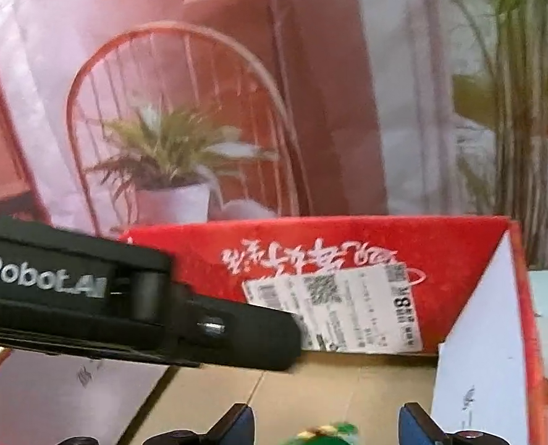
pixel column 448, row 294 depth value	30.6 centimeters.
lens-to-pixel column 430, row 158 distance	55.9 centimeters.
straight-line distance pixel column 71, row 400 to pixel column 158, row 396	9.1 centimeters.
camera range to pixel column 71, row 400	29.5 centimeters.
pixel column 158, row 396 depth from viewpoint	36.8 centimeters.
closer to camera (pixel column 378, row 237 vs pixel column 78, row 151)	Pixel column 378, row 237.
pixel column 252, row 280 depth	36.5 centimeters.
